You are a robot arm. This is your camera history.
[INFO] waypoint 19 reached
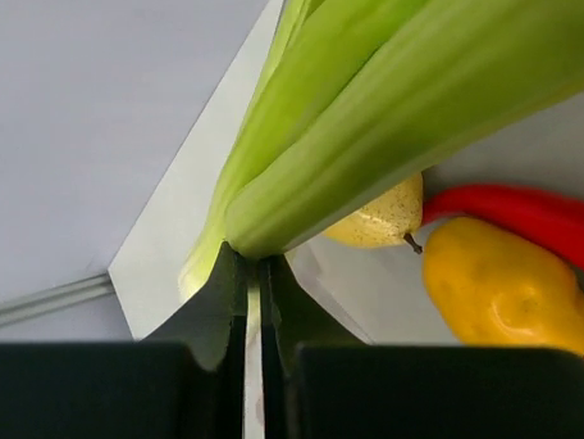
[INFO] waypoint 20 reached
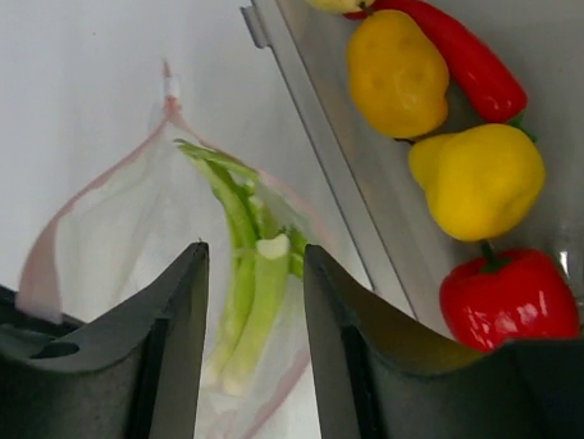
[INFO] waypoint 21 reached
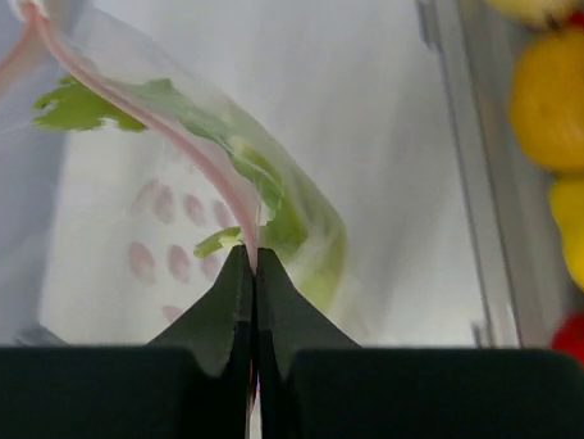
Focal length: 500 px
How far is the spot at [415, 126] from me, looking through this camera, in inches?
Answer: about 16.4 in
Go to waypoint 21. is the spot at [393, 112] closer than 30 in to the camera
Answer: yes
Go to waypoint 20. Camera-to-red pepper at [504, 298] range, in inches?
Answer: about 11.9 in
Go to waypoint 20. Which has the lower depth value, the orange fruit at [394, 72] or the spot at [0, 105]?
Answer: the orange fruit at [394, 72]
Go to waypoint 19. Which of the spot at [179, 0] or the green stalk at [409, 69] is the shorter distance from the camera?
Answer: the green stalk at [409, 69]
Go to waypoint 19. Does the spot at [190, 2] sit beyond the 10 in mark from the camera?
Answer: yes
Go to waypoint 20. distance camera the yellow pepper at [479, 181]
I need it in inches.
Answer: about 12.0 in
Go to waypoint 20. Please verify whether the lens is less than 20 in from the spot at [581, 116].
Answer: yes
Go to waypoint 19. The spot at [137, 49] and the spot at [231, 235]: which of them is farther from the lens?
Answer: the spot at [137, 49]
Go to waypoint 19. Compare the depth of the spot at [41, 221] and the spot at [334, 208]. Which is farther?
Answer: the spot at [41, 221]
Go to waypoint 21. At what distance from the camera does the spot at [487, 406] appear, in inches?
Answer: about 1.3 in
